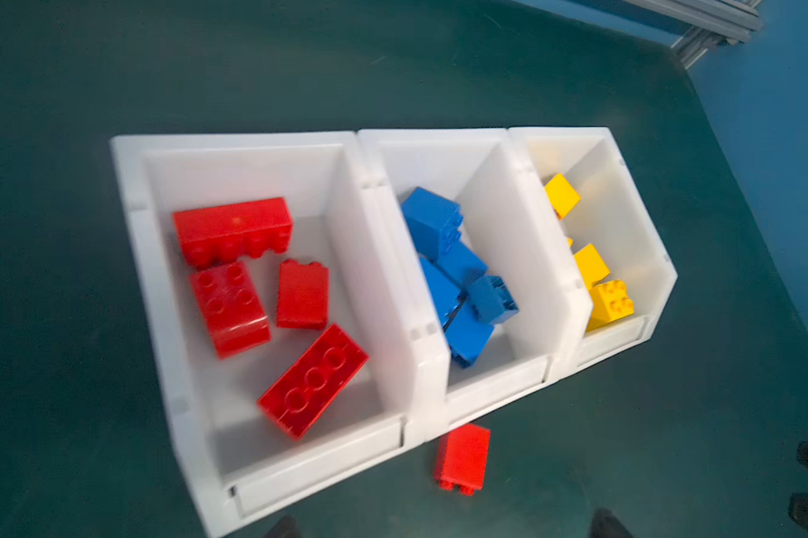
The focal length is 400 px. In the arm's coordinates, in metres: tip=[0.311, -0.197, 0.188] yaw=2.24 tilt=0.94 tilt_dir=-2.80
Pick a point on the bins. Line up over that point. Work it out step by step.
Bins: at (314, 471)
Going straight down, the gripper lands at: (322, 491)
Offset right in the image: about -0.011 m
Offset up in the image: about 0.010 m
Image right, in the arm's axes = (cos(yaw), sin(yaw)) = (cos(2.24), sin(2.24)) = (-0.620, 0.784)
Image up, in the arm's axes = (-sin(yaw), cos(yaw)) = (-0.784, -0.620)
Move = offset right * image right + offset up * image up = -0.011 * (-0.620, 0.784) + 0.010 * (-0.784, -0.620) = (-0.001, -0.015) m
New position = tip + move = (0.311, -0.197) + (-0.001, -0.015) = (0.310, -0.212) m
Distance to move = sqrt((-0.001)^2 + (-0.015)^2) = 0.015 m
Lined up already (within 0.02 m)? 0.015 < 0.02, so yes
